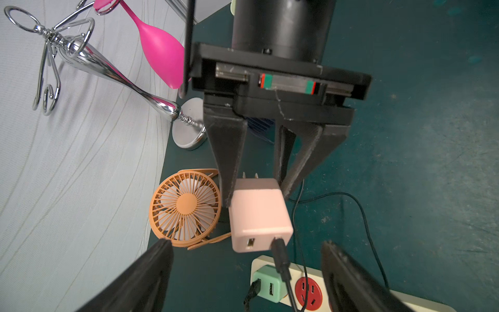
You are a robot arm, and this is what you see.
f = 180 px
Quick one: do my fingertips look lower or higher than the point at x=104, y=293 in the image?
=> The fingertips are higher in the image.
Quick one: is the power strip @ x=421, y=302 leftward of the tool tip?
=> No.
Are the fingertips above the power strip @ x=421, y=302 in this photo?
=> Yes.
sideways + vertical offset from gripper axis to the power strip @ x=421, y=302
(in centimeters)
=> Move 20.0 cm to the right and 14.6 cm down.
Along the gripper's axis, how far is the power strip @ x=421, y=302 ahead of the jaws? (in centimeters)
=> 4.2 cm ahead.
